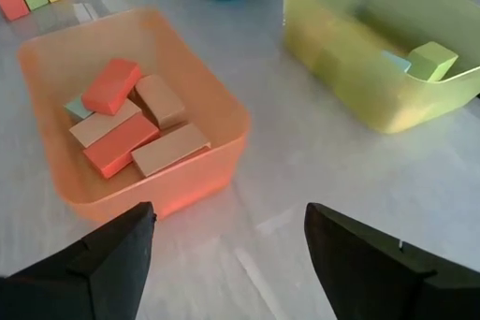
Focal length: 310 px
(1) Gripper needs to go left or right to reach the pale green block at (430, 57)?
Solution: Right for the pale green block at (430, 57).
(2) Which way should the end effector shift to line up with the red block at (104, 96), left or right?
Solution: Left, that's it.
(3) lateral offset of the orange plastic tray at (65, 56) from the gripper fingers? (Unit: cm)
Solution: 13.3 cm to the left, roughly.
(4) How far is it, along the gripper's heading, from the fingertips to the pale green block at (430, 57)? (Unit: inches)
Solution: Estimated 8.3 in.
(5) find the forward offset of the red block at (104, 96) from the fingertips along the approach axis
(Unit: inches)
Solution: About 6.9 in along the axis.
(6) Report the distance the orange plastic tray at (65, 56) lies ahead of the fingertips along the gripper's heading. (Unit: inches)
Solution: Around 7.8 in forward.
